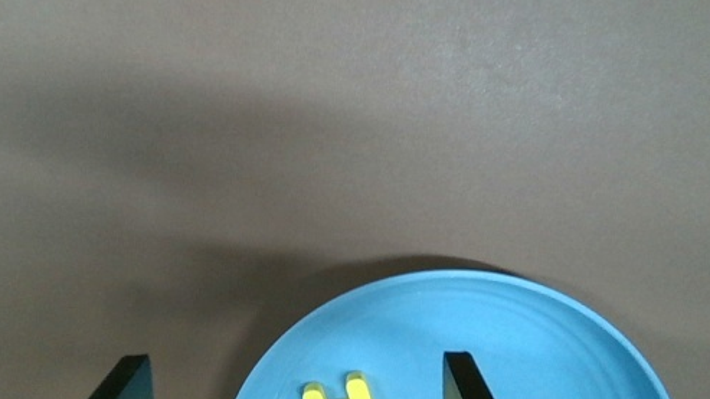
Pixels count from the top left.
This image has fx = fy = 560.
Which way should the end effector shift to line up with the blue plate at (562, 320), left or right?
right
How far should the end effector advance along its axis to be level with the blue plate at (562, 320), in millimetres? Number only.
68
